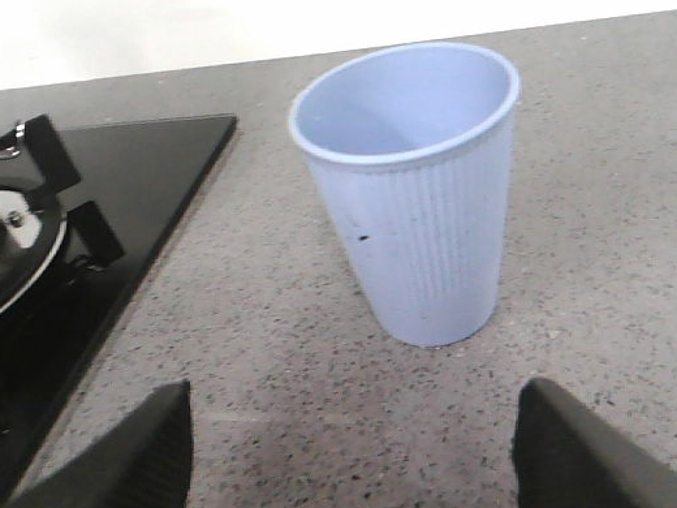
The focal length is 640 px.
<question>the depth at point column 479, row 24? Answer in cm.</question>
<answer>About 50.2 cm.</answer>
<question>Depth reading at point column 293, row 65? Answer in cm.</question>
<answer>54.0 cm from the camera.</answer>
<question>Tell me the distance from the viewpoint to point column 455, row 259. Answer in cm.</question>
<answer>The depth is 23.8 cm.</answer>
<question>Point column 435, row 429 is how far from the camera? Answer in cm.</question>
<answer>I'd say 24.8 cm.</answer>
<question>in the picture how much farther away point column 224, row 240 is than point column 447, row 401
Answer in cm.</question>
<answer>Roughly 12.0 cm.</answer>
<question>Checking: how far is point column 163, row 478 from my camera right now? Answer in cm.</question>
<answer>Point column 163, row 478 sits about 9.8 cm away.</answer>
